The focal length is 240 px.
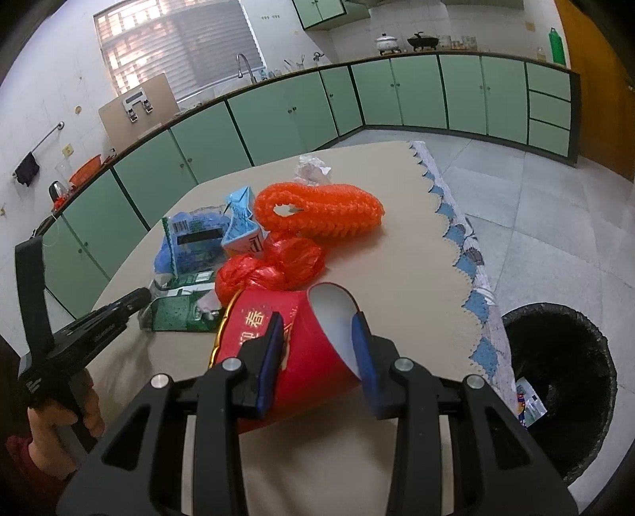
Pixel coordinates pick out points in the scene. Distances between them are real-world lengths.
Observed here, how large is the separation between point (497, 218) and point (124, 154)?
2.01 metres

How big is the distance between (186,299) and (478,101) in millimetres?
2130

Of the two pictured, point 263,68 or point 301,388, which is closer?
point 301,388

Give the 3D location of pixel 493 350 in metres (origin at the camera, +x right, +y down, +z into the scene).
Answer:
(0.104, 0.054, 0.109)

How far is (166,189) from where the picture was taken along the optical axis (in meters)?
1.27

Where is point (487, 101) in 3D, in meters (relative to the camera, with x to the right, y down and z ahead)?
(1.282, -1.197, 1.208)

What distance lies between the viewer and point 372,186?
288mm

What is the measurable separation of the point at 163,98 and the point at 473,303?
1927 mm

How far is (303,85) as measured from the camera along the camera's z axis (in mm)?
1619

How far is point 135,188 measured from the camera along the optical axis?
44.24 inches

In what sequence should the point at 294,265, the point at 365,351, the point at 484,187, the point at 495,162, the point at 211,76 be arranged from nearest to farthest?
the point at 365,351 < the point at 294,265 < the point at 484,187 < the point at 495,162 < the point at 211,76

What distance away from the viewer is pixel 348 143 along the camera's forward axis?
2.00 meters

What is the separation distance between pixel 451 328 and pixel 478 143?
199.2 centimetres

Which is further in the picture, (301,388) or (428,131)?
(428,131)

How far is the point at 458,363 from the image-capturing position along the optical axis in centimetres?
11.5

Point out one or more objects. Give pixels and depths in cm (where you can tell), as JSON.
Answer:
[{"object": "bin", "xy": [563, 392]}, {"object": "red paper cup", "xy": [302, 341], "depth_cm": 9.5}]

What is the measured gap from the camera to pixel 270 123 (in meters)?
1.58

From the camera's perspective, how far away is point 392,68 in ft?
5.15
